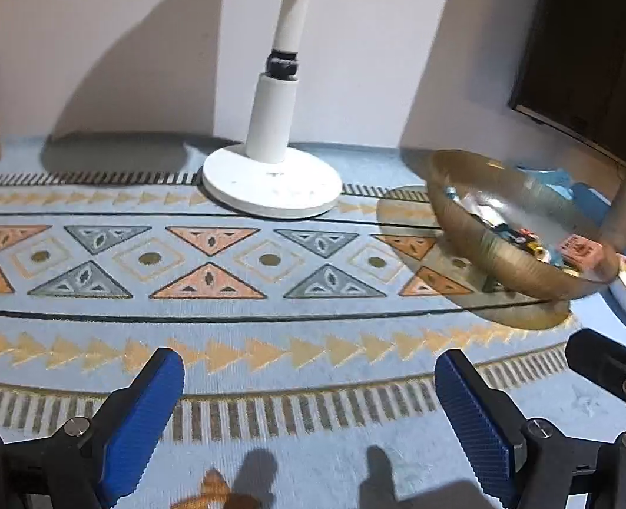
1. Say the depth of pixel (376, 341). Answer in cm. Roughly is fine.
25 cm
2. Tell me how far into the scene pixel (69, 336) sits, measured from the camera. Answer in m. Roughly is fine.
0.19 m
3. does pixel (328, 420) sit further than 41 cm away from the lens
no
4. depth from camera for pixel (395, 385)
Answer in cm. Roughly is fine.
23 cm
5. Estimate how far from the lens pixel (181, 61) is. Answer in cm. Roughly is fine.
38 cm
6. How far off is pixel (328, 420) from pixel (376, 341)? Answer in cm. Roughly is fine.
8 cm
